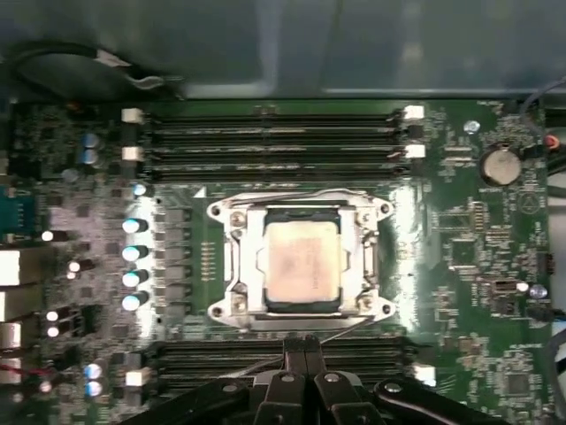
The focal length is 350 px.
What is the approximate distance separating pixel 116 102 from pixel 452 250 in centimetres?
20.8

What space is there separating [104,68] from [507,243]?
0.756ft

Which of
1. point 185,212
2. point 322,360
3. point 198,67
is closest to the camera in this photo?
point 322,360

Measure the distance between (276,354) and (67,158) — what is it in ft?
0.522

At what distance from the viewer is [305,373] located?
0.409ft

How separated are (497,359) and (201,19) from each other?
0.744 ft

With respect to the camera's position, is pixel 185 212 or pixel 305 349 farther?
pixel 185 212

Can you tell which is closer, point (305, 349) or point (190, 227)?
point (305, 349)

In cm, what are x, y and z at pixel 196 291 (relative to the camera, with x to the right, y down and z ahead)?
(-4.7, 4.2, 19.4)

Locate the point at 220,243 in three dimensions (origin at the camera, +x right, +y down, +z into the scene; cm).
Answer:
(-3.3, 1.5, 19.5)

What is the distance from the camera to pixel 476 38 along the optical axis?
14.2 cm

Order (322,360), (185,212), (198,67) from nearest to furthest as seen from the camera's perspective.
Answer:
(322,360) < (198,67) < (185,212)

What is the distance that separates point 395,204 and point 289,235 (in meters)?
0.063

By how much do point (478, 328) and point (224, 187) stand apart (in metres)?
0.164

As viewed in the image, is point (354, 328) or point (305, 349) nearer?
point (305, 349)

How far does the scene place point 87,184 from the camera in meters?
0.195

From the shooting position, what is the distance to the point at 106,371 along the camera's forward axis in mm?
191

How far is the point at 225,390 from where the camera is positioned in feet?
0.329

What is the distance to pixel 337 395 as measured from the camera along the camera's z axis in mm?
99

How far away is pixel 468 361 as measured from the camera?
0.195 m

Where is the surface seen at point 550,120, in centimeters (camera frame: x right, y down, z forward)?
(16.7, -5.9, 21.6)

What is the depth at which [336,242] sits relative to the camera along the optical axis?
189mm

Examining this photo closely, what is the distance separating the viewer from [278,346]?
191mm
